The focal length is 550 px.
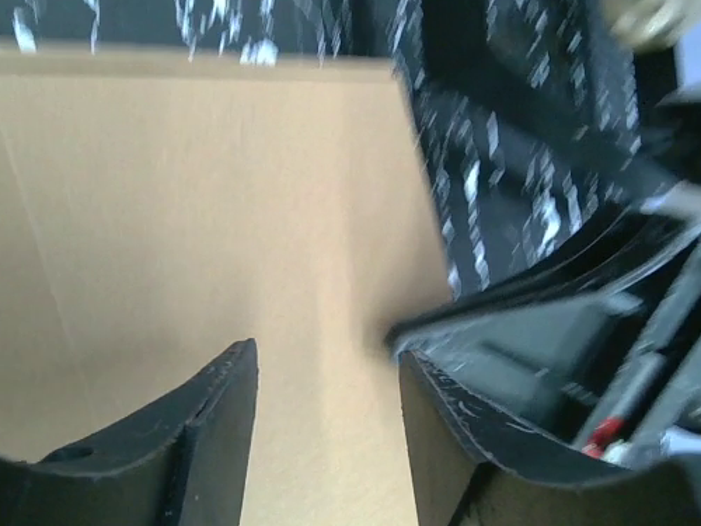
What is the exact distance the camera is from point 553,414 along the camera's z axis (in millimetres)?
224

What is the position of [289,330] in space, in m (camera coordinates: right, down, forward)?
(-0.023, 0.025, 0.203)

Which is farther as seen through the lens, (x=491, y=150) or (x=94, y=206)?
(x=491, y=150)

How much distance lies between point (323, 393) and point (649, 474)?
176 millimetres

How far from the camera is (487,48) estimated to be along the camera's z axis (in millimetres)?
323

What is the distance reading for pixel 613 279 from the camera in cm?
20.3

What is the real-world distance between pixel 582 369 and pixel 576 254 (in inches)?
1.94

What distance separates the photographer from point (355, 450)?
212 mm

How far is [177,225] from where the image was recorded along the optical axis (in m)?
0.180

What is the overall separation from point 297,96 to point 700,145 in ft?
0.552

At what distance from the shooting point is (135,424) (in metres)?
0.085

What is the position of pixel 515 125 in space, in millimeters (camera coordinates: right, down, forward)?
(124, -103, 419)

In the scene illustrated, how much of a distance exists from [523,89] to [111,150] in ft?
0.912

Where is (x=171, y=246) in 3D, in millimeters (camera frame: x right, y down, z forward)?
(-59, -5, 178)

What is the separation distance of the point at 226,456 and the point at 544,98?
346 mm

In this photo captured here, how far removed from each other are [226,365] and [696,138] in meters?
0.218

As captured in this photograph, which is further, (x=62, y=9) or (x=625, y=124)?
(x=625, y=124)

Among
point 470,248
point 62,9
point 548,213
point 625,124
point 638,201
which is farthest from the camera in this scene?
point 625,124

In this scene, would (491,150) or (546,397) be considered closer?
(546,397)

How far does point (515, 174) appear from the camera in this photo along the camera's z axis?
1.527 feet

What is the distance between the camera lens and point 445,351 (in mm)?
217

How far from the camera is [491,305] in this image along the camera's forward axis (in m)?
0.222

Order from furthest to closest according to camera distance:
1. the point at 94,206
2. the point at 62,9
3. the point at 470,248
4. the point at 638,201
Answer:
the point at 638,201, the point at 470,248, the point at 62,9, the point at 94,206
